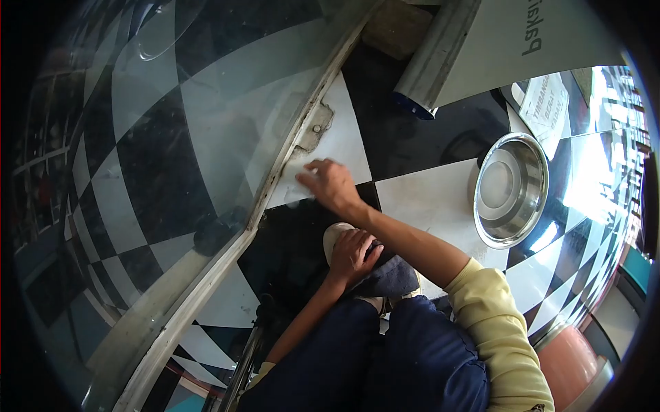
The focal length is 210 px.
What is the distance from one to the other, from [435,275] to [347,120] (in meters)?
0.329

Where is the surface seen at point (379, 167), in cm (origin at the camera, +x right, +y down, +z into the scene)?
(9.7, -8.1, 43.5)

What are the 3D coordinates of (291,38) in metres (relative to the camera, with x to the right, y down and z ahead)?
(-0.087, -0.344, 0.328)

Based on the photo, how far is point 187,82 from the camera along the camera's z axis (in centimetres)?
37.5

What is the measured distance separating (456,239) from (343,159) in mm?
350

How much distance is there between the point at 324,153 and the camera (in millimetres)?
428

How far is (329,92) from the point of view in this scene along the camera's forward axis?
0.387 m

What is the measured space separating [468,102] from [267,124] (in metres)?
0.448

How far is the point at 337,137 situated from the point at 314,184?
0.129m

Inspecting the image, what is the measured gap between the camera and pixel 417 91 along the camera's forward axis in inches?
11.88

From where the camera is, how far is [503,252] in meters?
0.491

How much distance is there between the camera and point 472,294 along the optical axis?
0.213 m

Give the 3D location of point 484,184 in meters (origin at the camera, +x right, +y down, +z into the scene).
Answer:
(0.371, -0.052, 0.421)

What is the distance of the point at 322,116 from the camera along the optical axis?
39.9 cm

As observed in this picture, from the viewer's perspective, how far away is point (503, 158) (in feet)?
1.290

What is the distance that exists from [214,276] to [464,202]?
0.543 meters

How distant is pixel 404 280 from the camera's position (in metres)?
0.389
